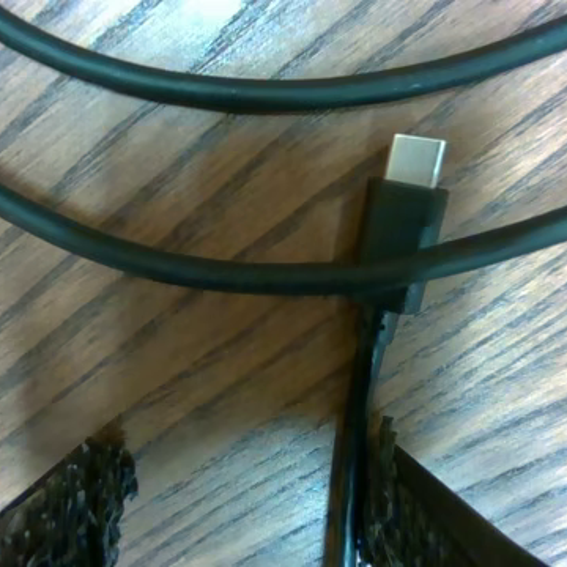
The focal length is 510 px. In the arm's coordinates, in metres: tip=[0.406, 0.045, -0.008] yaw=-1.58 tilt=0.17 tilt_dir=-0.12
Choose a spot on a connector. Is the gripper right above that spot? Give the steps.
Connector: at (405, 202)
Spot straight below the gripper: (247, 456)
Gap right in the image ≈ 0.025 m
Gap up in the image ≈ 0.049 m
Image right, in the arm's axes = (cos(yaw), sin(yaw)) = (cos(-1.58), sin(-1.58)) = (-0.009, -1.000)
Image up, in the arm's axes = (-sin(yaw), cos(yaw)) = (1.000, -0.009)
Move = gap right × image right + gap up × image up = 0.025 × (-0.009, -1.000) + 0.049 × (1.000, -0.009) = (0.049, -0.025) m
New position = tip + move = (0.406, 0.045) + (0.049, -0.025) = (0.455, 0.020) m
Length of the move = √(0.049² + (-0.025)²) = 0.055 m
Lined up (within 0.02 m)? 0.055 ≥ 0.02, so no
